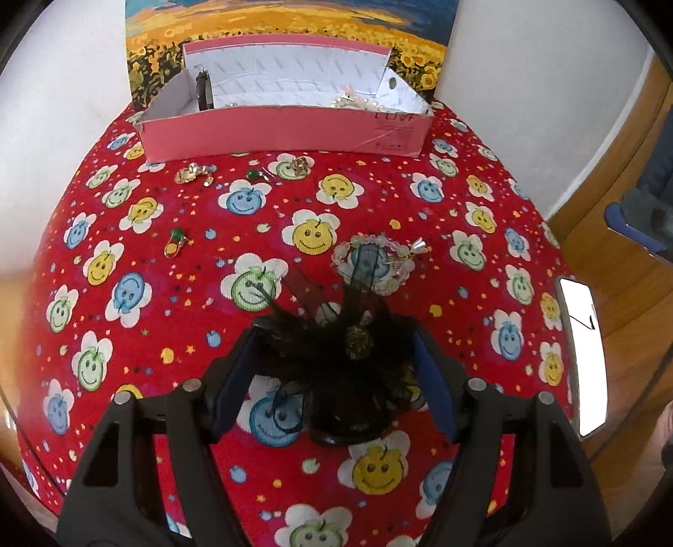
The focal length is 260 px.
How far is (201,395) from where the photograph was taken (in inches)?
2.57

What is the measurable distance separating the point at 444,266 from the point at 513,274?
73 millimetres

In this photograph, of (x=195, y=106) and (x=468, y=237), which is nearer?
(x=468, y=237)

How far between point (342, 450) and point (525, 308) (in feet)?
0.563

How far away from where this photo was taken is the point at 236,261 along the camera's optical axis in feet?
0.497

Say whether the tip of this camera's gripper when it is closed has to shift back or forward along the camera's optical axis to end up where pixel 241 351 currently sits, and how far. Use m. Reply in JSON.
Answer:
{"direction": "back", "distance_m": 0.040}

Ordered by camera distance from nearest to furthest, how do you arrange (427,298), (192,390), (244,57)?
(192,390), (427,298), (244,57)

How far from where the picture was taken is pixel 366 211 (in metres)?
0.189

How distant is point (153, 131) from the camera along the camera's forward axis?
0.157 metres

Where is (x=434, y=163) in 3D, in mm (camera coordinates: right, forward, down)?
(107, 239, -110)

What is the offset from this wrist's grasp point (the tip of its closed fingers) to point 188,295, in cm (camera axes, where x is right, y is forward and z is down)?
(-8.4, 0.4, -1.9)

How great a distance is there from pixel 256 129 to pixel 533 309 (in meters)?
0.275

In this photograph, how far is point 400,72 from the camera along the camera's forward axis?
0.307 m

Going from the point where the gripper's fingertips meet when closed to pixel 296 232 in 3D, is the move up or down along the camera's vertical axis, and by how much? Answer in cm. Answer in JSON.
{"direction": "up", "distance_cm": 5.9}

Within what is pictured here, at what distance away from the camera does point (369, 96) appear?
0.314 m

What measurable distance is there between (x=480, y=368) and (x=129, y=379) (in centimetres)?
21.0

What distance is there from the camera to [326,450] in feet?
0.339

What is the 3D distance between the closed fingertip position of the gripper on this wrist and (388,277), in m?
0.055

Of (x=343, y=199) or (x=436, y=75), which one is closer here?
(x=343, y=199)

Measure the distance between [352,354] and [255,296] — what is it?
68 millimetres

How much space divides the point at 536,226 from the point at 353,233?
22.6cm

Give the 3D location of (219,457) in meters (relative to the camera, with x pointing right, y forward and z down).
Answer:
(-0.056, 0.093, 0.093)

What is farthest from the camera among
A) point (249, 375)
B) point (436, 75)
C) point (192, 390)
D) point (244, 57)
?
point (436, 75)

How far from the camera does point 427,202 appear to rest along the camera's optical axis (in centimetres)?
20.9

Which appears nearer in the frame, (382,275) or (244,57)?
(382,275)

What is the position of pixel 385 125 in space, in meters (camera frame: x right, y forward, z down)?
(0.047, 0.200, -0.127)

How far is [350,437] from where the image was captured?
0.312 ft
